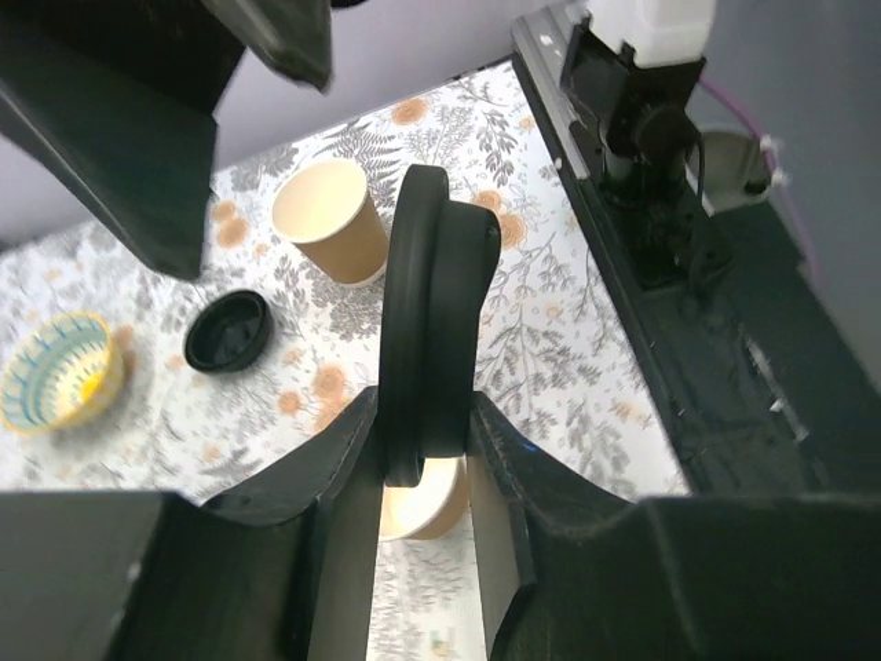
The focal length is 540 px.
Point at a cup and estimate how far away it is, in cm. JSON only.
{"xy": [325, 214], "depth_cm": 43.4}
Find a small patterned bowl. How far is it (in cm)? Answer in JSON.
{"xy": [62, 378], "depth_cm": 53.9}
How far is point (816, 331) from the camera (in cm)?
36.6
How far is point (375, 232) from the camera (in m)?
0.459
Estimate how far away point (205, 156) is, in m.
0.152
